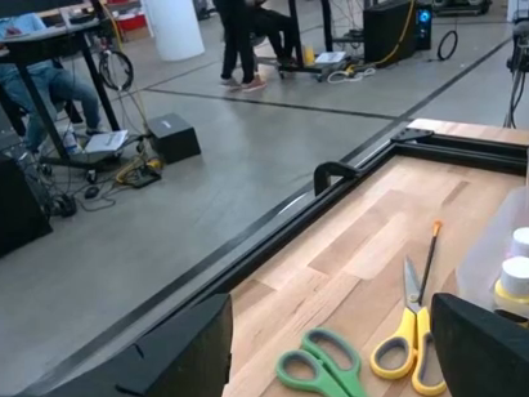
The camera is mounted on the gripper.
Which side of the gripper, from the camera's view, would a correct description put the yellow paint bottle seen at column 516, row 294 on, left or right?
right
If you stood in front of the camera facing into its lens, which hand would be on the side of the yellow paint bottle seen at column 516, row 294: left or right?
left
